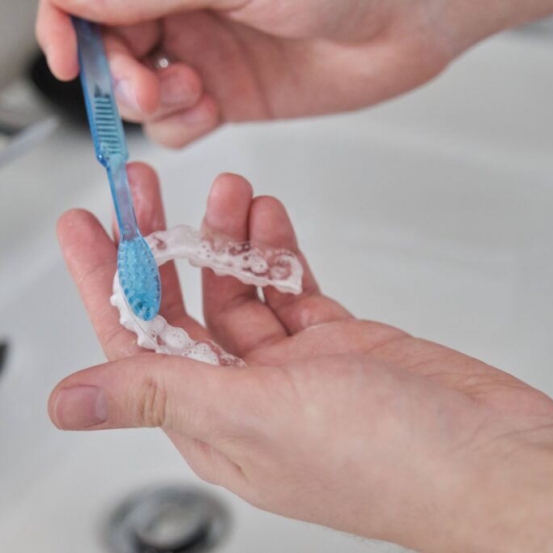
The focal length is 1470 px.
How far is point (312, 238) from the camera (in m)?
0.64
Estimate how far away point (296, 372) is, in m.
0.40
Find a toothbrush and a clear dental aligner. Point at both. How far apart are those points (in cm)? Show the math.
Toothbrush: pixel (116, 167), depth ≈ 46.6 cm
Clear dental aligner: pixel (222, 265), depth ≈ 48.5 cm
Difference across the image ≈ 4.6 cm
Depth difference = 48.5 - 46.6 = 1.9 cm
Total distance = √(difference across the image² + depth difference²) = √(4.6² + 1.9²) = 5.0 cm
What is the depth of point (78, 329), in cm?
57.5
